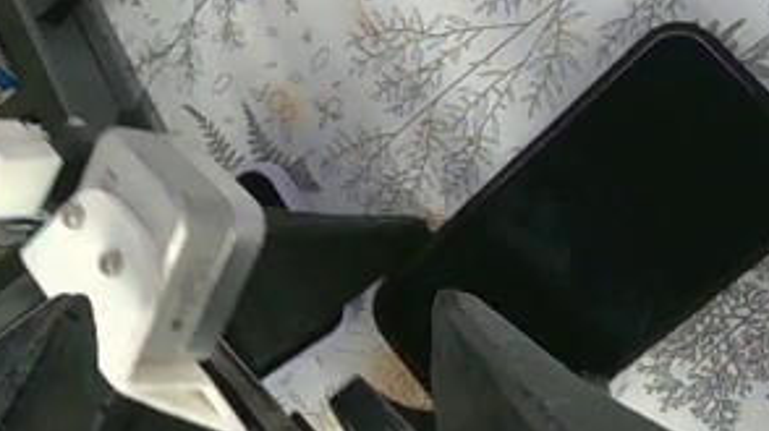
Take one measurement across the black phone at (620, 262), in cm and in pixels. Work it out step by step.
Actual size ≈ 7.5 cm
Opposite edges: (518, 152), (678, 325)
Size in pixels = √((678 - 518)² + (325 - 152)²) = 236 px
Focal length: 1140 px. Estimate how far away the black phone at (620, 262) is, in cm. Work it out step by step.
Depth = focal length · actual size / size in pixels = 1140 · 7.5 / 236 = 36.2 cm
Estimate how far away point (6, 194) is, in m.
0.259
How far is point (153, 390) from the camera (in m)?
0.251
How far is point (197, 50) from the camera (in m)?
0.461
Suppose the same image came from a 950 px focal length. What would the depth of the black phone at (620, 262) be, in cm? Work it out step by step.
Depth = focal length · actual size / size in pixels = 950 · 7.5 / 236 = 30.2 cm
